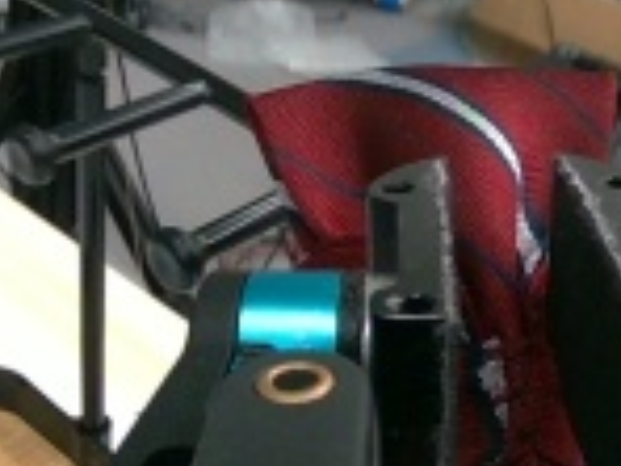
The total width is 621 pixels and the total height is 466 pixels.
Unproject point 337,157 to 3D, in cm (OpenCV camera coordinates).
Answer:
(0.5, -1.2, 14.3)

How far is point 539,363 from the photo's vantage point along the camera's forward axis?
4.38 inches

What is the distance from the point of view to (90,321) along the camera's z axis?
12.17 inches

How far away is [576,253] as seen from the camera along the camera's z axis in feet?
0.312

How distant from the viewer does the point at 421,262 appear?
8.5 centimetres

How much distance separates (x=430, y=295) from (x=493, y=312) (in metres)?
0.039

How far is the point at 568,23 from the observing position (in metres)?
2.348

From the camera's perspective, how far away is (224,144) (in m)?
1.954

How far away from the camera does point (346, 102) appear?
0.481 ft

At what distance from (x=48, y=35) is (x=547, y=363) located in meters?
0.172

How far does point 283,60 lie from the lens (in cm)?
229.0

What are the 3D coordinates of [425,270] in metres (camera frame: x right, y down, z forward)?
(0.011, 0.003, 0.084)

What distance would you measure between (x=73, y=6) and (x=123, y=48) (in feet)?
0.069

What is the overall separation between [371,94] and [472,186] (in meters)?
0.026

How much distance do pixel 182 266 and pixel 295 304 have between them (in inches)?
3.53

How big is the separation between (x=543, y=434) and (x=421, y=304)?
3.6 cm

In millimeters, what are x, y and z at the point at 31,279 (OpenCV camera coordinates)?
(-137, 22, 471)

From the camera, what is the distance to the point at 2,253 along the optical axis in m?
0.495
